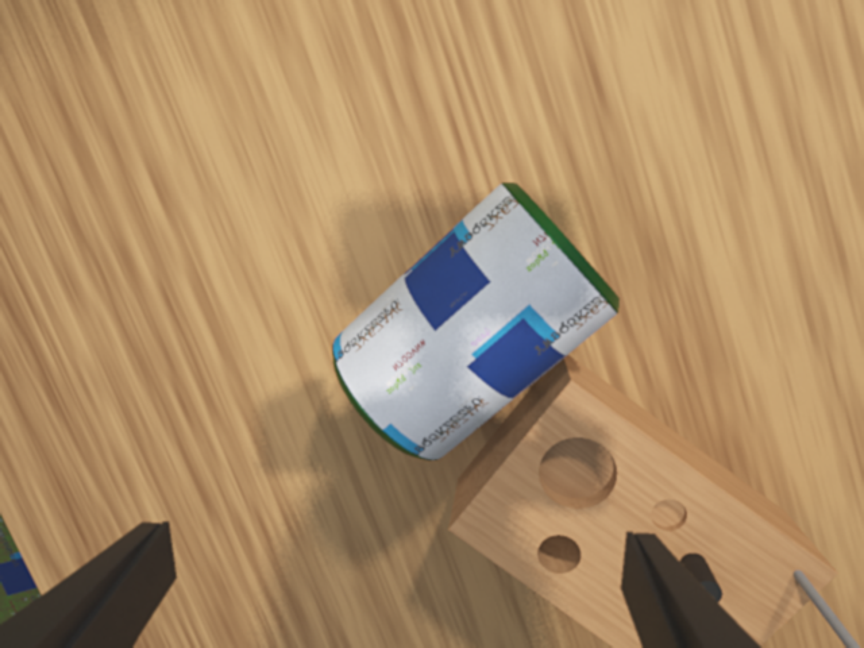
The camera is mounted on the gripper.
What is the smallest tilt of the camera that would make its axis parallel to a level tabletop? 76°.
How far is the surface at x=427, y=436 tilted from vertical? 57°.
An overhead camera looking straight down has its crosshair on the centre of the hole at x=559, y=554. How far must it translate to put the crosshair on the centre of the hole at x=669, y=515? 5.1 cm.
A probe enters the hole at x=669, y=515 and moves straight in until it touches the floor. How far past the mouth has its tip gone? 0.4 cm.
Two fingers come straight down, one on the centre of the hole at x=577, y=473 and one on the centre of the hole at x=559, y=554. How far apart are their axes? 4.0 cm.
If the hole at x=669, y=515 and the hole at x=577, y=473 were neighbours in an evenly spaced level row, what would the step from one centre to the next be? 4.3 cm.
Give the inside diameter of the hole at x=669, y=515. 1.5 cm.
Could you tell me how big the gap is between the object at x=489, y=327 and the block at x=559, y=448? 0.7 cm.
